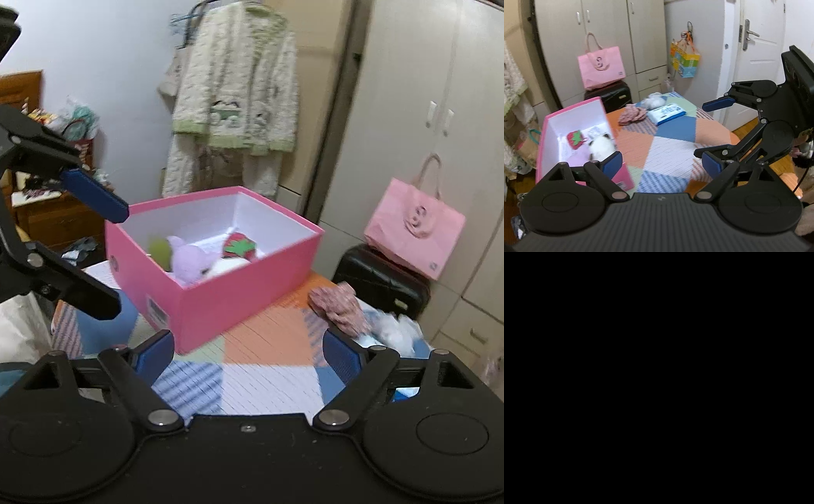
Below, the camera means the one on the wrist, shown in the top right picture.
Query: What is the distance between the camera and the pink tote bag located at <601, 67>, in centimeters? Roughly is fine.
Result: The pink tote bag located at <601, 67> sits about 93 centimeters away.
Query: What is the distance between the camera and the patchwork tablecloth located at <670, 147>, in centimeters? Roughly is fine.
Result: The patchwork tablecloth located at <670, 147> sits about 41 centimeters away.
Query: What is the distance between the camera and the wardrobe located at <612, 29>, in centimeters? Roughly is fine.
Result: The wardrobe located at <612, 29> sits about 92 centimeters away.
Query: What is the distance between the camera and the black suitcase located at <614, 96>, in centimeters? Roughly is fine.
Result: The black suitcase located at <614, 96> sits about 100 centimeters away.
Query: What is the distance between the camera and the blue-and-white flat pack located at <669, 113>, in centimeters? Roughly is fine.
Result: The blue-and-white flat pack located at <669, 113> sits about 50 centimeters away.
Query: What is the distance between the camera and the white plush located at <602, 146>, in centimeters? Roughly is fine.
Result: The white plush located at <602, 146> sits about 33 centimeters away.
